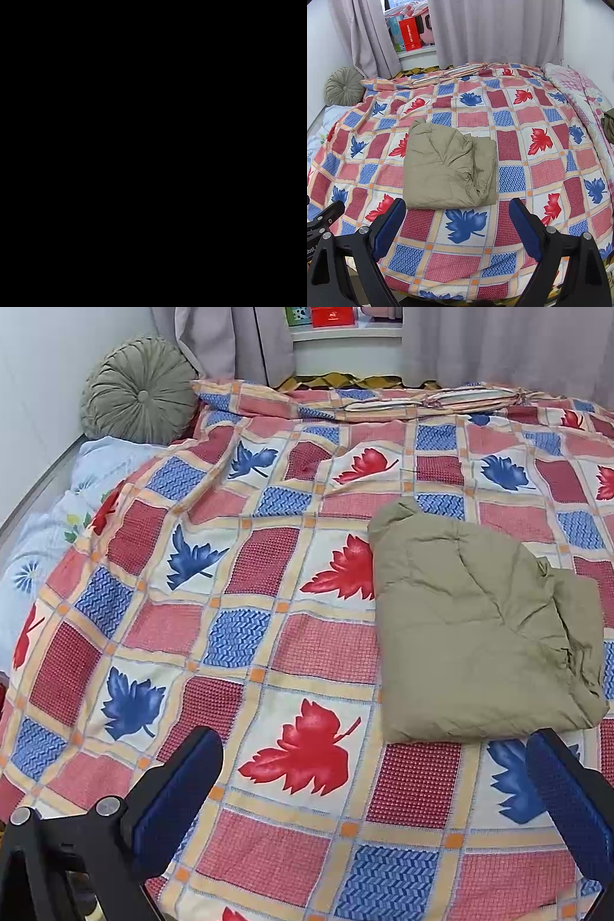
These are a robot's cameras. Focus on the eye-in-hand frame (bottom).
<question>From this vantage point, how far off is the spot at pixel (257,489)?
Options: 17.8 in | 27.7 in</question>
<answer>27.7 in</answer>
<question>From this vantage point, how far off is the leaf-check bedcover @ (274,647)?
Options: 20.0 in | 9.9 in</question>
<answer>20.0 in</answer>
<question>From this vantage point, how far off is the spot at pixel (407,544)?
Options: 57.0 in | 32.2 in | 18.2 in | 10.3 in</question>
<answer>18.2 in</answer>
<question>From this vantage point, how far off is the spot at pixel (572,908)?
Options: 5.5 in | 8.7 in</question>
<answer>8.7 in</answer>
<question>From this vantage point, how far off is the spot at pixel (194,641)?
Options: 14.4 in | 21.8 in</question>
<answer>21.8 in</answer>
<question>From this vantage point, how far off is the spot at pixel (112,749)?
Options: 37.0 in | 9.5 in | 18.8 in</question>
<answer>18.8 in</answer>
